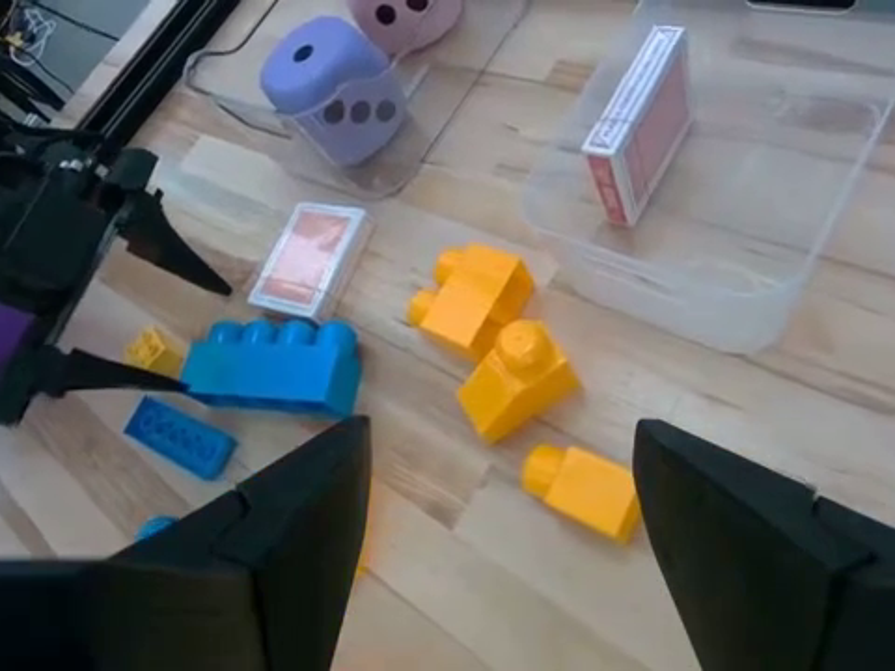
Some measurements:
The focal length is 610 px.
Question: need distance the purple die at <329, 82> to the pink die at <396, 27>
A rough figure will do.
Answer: Approximately 0.11 m.

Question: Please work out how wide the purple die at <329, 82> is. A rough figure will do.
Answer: Approximately 0.11 m.

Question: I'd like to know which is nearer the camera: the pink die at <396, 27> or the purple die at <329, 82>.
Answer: The purple die.

